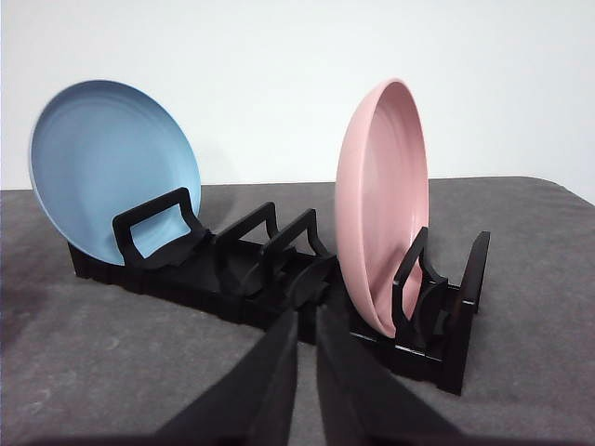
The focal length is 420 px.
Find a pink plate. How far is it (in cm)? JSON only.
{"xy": [381, 190], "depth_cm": 37.4}
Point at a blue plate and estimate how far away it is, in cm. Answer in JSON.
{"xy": [110, 150], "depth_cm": 46.0}
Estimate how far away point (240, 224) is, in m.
0.395
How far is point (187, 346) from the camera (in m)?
0.352
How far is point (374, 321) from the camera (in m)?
0.284
